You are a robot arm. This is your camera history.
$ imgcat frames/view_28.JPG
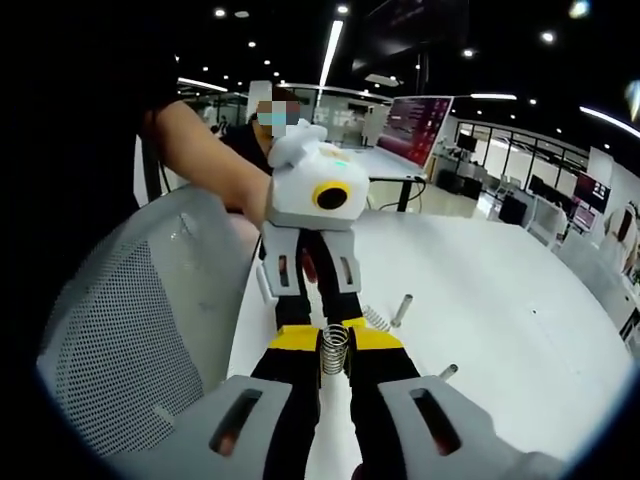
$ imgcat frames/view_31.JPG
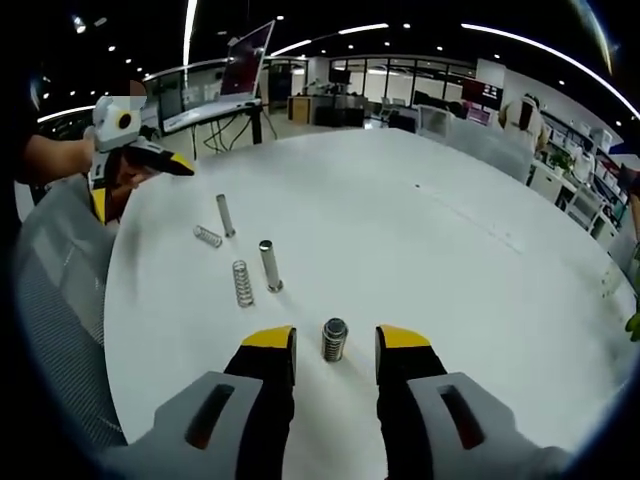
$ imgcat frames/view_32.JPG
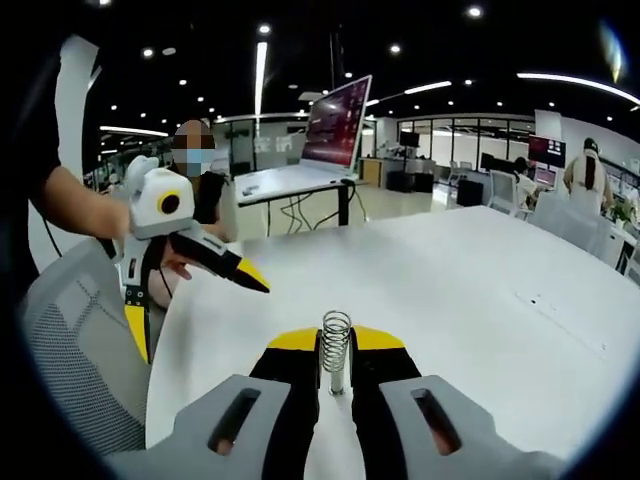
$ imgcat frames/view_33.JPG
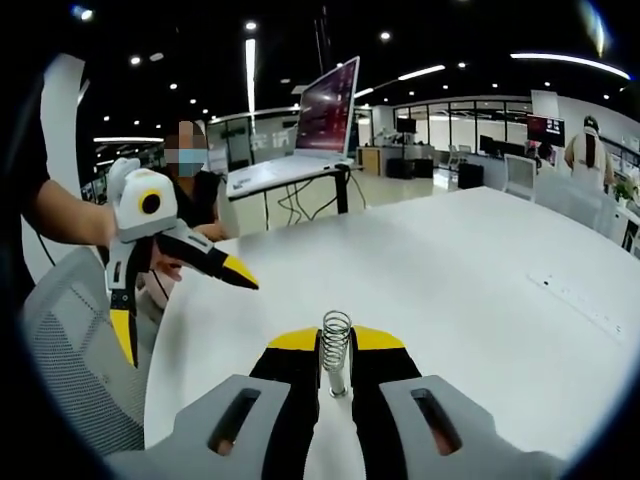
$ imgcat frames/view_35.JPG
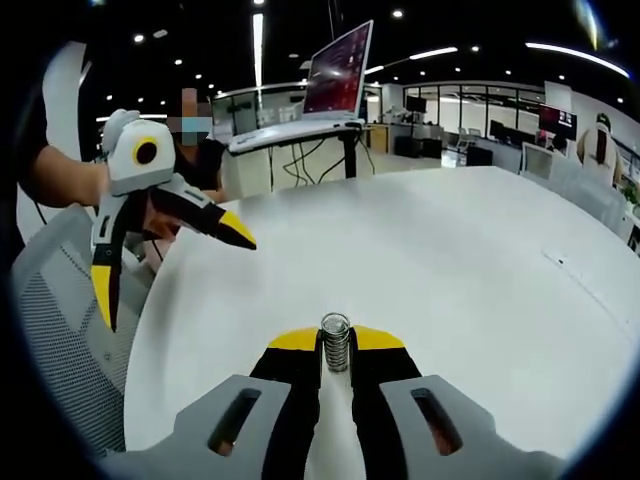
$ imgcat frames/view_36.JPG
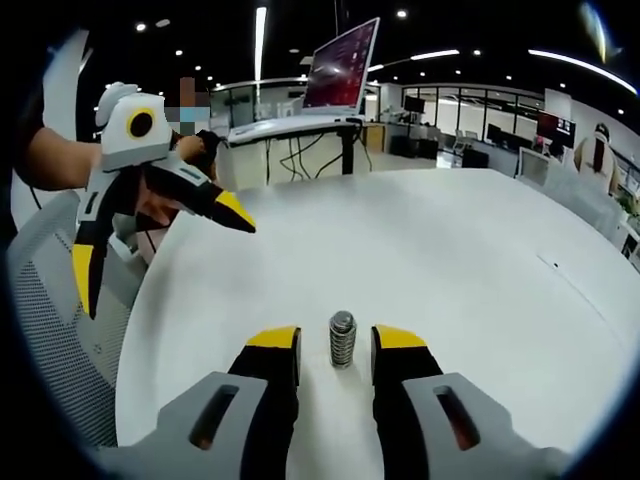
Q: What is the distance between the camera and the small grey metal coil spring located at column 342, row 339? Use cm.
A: 10.9 cm
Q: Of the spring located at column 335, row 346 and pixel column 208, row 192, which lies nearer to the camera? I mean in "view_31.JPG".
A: The spring located at column 335, row 346
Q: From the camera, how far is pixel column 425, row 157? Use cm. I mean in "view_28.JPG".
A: 49.0 cm
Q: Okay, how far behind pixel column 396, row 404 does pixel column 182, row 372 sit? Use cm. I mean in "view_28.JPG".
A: 10.2 cm
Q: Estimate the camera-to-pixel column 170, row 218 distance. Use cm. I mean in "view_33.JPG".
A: 16.0 cm
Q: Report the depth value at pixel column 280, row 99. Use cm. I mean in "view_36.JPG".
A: 466.8 cm
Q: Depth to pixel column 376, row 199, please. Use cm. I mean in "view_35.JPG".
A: 41.8 cm
